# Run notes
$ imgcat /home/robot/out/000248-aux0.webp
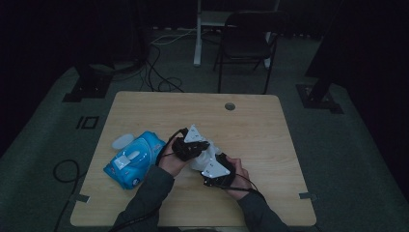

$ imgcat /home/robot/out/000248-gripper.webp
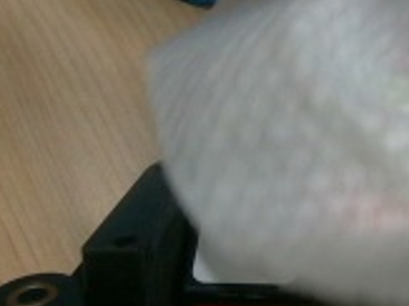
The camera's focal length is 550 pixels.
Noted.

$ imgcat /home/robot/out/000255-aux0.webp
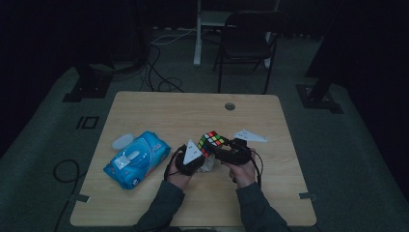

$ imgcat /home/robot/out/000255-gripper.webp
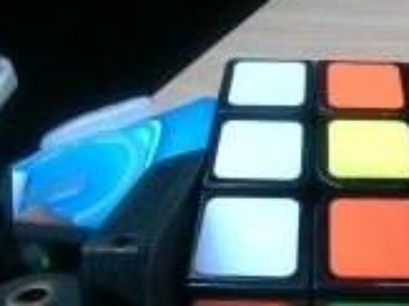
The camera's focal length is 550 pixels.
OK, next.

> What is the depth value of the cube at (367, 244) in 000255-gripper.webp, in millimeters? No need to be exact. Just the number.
68
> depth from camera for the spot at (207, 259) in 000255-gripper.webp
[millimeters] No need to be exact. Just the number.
71
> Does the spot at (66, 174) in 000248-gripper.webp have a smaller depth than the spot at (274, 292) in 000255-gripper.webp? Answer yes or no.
no
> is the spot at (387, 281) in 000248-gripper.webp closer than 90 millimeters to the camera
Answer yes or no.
yes
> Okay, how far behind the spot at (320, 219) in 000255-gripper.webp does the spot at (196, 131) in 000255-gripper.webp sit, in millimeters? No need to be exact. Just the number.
270
